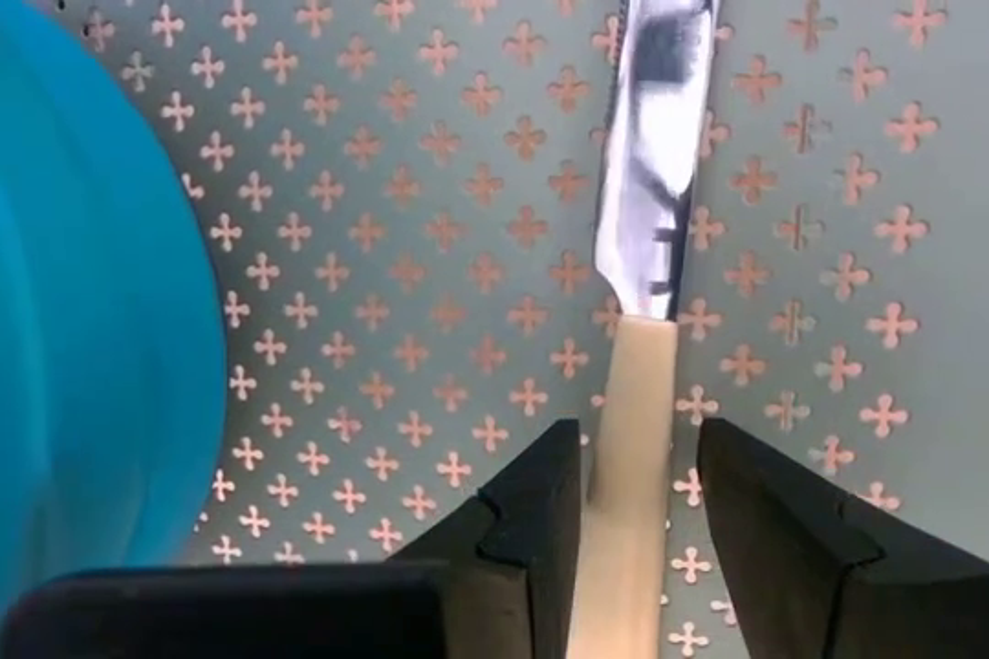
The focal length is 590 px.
Input: For alignment with the slim knife located at [651, 147], how much vertical motion in the tool frame does the gripper need?
Output: 5.1 cm up
Input: Camera distance of the slim knife located at [651, 147]?
Output: 9.3 cm
